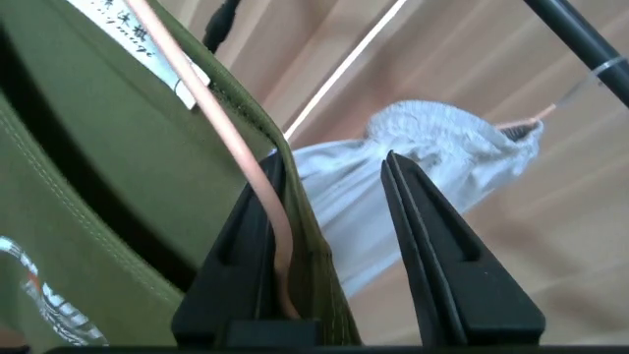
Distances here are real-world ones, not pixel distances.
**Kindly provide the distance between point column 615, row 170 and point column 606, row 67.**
About 27.9 centimetres

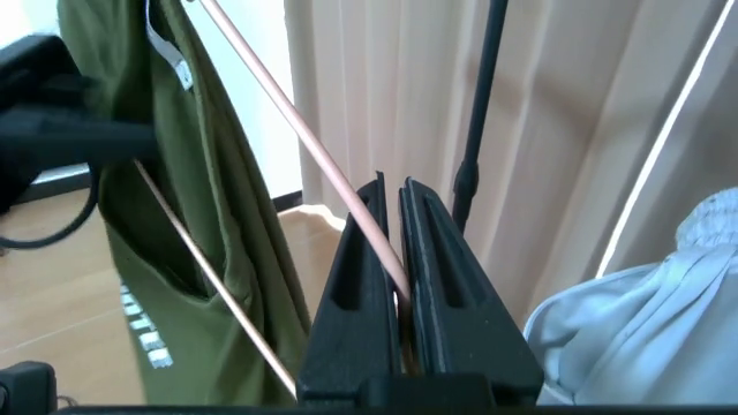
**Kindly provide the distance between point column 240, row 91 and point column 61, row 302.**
About 107.5 centimetres

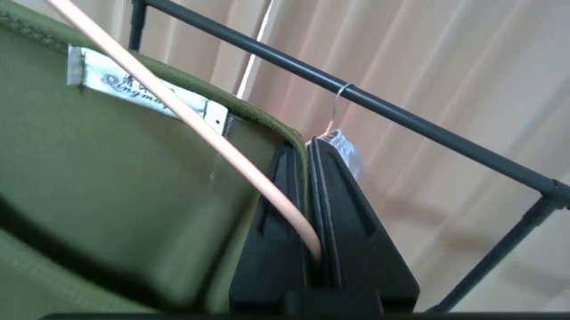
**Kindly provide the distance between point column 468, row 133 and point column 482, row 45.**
About 16.4 centimetres

